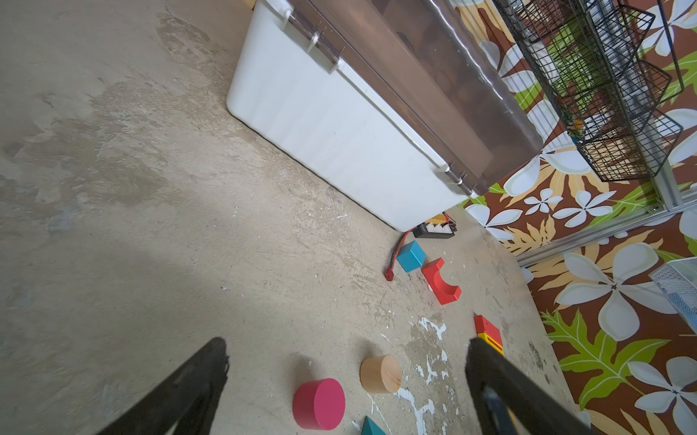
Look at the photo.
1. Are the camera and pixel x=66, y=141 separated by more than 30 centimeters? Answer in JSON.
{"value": false}
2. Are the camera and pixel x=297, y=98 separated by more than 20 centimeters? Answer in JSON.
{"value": true}
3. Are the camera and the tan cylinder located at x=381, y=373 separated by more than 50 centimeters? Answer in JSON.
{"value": false}
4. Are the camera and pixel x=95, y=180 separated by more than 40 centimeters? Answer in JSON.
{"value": false}
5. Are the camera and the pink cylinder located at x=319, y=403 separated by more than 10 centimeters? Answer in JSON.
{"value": true}
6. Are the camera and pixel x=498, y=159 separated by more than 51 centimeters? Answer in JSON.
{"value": false}
